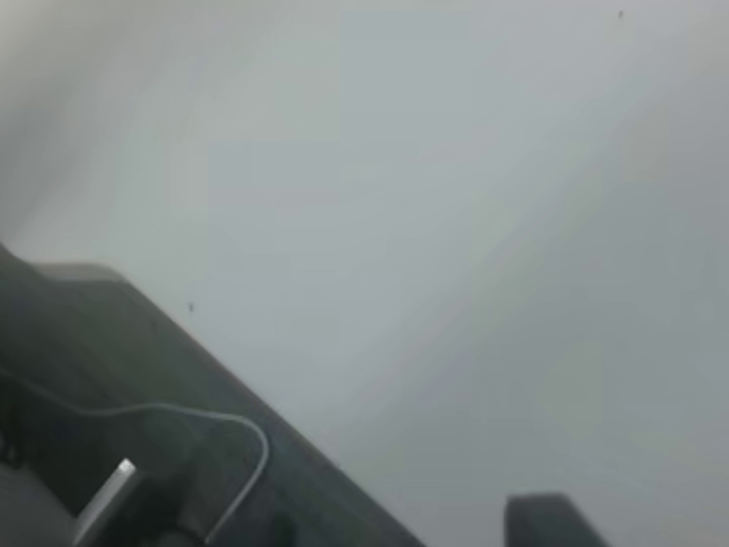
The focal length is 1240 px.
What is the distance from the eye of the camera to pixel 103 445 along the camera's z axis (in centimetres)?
160.2

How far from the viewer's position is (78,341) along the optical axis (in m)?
1.706

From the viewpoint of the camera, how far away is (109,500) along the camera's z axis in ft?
4.943

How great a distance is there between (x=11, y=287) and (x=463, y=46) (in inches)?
56.20

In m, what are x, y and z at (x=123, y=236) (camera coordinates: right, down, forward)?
(-0.102, -0.016, 0.529)

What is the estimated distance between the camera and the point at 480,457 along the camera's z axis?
41.2 cm

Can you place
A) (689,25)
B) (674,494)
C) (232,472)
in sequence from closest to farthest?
(674,494) → (689,25) → (232,472)

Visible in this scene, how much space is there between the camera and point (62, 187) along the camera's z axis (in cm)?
56.0

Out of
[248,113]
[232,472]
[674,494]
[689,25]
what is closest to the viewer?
[674,494]

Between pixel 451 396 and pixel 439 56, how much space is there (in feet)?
0.487

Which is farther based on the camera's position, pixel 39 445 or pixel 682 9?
pixel 39 445

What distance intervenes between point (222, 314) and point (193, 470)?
1077mm

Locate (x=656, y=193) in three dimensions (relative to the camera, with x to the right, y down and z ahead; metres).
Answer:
(0.100, -0.027, 0.430)

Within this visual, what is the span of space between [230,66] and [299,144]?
6.4cm

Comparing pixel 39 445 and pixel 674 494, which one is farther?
pixel 39 445

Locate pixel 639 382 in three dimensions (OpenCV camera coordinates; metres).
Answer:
(0.088, 0.035, 0.401)

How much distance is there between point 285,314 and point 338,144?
0.076 metres

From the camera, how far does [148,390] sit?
1616mm

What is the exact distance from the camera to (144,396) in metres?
1.612

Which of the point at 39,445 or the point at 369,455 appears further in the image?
the point at 39,445

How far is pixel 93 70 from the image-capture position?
58.8 cm

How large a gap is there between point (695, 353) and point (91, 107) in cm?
31.0

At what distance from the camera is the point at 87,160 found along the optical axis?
1.840 ft
